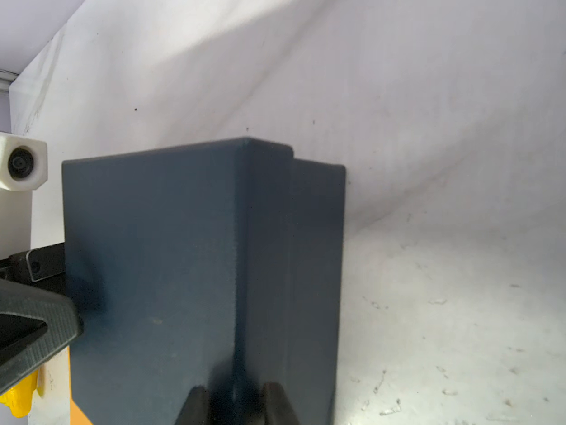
> How far from the camera would you say the spot at (431, 364) is in cm? Just the number.
12.9
> What's the camera depth reading for the spot at (496, 182) in cm? Just the number.
11.8
> Would you say the spot at (461, 193) sits under 5cm away from the camera? Reply YES or NO.
NO
> Which is farther from the spot the photo was taken from, the spot at (203, 413) or the spot at (455, 268)?
spot at (455, 268)
> I want to know how far the spot at (465, 15) is from the camera. Measure in cm. Just the number.
12.2
